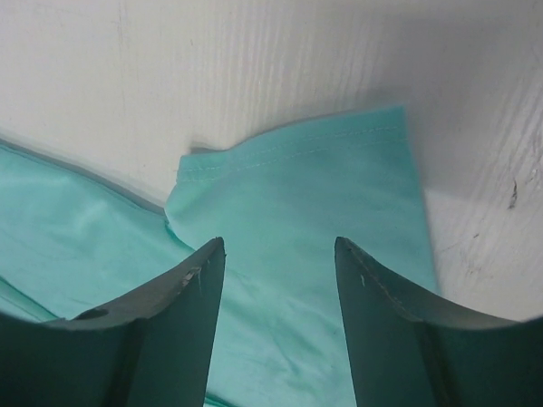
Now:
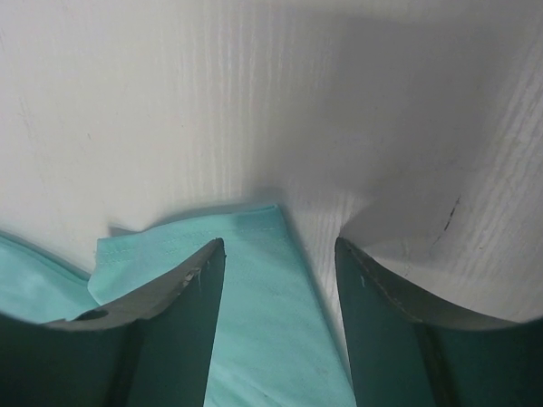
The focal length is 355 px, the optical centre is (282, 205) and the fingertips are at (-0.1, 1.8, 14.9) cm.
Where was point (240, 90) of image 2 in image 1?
out of view
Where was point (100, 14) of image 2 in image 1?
out of view
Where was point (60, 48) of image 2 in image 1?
out of view
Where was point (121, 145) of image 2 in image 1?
[228, 49]
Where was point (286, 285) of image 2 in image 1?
[391, 198]
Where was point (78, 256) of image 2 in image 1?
[148, 182]
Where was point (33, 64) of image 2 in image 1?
out of view
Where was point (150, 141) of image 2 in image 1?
[263, 43]
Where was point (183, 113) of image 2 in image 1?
[310, 8]
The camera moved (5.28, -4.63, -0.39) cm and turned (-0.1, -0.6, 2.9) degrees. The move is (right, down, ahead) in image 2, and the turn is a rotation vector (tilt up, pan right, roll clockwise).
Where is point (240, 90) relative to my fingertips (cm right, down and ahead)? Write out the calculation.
Match in image 1: out of view, so can't triangulate
Estimated depth ≈ 13.7 cm
Right of the camera = (x - centre x) · depth / focal length = (240 - 282) · 13.7 / 355 = -1.6 cm
Down from the camera = (y - centre y) · depth / focal length = (90 - 205) · 13.7 / 355 = -4.4 cm
Offset = (right, down, depth) - fingertips = (-1.6, -4.4, 13.7) - (-0.1, 1.8, 14.9) = (-1.5, -6.2, -1.2) cm
Between the fingers? no
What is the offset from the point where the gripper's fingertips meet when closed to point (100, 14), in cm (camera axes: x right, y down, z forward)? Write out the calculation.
Match in image 1: out of view, so can't triangulate
Estimated depth ≈ 14.6 cm
Right of the camera ≈ -7.6 cm
Down from the camera ≈ -8.0 cm
Offset = (right, down, depth) - fingertips = (-7.6, -8.0, 14.6) - (-0.1, 1.8, 14.9) = (-7.5, -9.8, -0.3) cm
Between the fingers? no
